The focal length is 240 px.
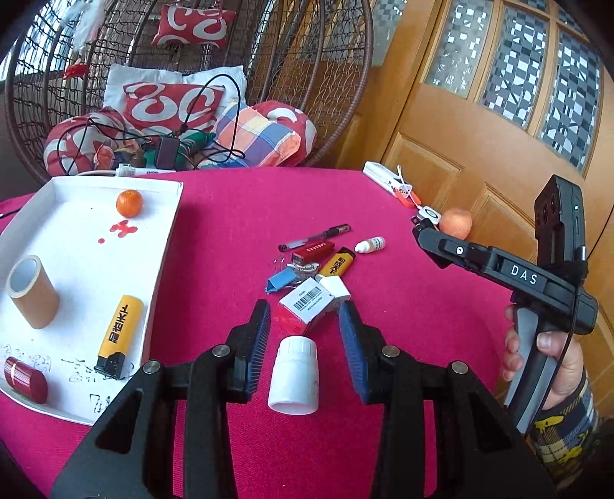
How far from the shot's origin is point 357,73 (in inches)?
21.74

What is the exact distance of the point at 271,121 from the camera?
0.532m

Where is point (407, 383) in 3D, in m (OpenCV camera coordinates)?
(0.032, 0.041, 0.060)

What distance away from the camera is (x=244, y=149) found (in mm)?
543

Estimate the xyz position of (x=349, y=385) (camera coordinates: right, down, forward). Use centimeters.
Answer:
(4.2, 12.3, 18.7)

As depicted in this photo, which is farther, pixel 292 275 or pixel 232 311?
pixel 292 275

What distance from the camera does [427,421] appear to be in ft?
0.549

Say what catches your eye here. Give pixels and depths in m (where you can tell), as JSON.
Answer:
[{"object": "white pill bottle", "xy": [294, 374], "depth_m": 0.152}, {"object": "blue clip", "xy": [282, 280], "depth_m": 0.242}, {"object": "white tray", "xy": [161, 246]}, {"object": "red case", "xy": [313, 250], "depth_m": 0.292}, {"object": "tape roll", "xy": [33, 292]}, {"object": "small orange", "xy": [129, 204], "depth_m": 0.243}]

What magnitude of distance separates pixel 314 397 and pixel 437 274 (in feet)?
1.078

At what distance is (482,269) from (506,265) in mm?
19

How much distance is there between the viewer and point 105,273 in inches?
7.17

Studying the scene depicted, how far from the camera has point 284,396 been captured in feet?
0.451

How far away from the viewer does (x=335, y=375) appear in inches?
7.60

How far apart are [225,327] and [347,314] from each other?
0.138m

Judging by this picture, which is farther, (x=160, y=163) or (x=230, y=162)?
(x=230, y=162)

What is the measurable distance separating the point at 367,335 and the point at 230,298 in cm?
16.9

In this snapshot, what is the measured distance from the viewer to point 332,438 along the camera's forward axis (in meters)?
0.145

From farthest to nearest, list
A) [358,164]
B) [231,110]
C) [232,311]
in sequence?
1. [358,164]
2. [231,110]
3. [232,311]
